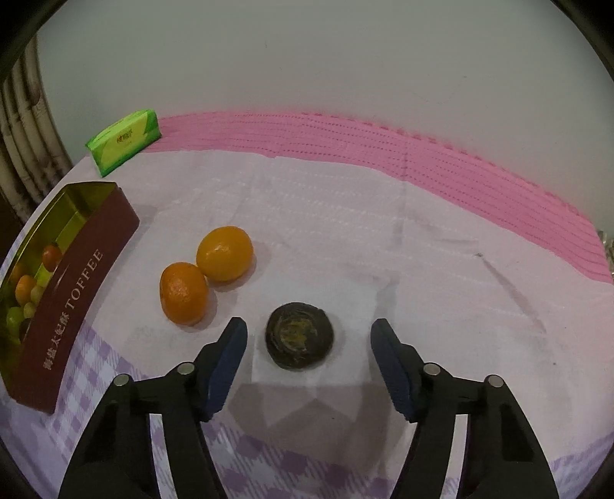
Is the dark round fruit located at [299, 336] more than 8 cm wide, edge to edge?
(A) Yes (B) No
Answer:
(B) No
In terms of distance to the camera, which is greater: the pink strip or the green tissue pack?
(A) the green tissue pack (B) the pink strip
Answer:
(A) the green tissue pack
